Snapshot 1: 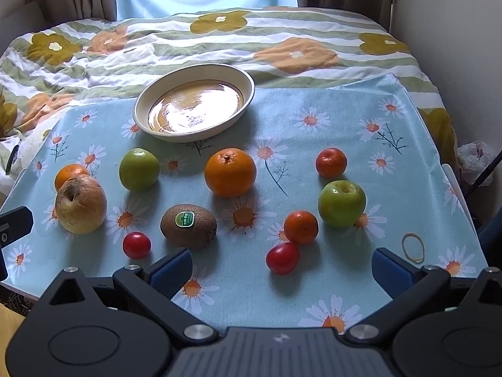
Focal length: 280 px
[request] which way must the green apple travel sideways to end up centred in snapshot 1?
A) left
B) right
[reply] B
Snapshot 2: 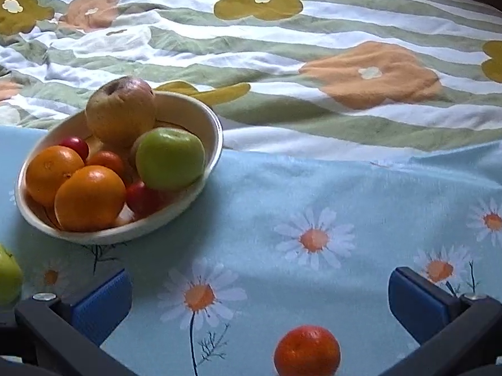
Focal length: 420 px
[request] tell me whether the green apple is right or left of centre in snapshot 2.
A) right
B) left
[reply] B
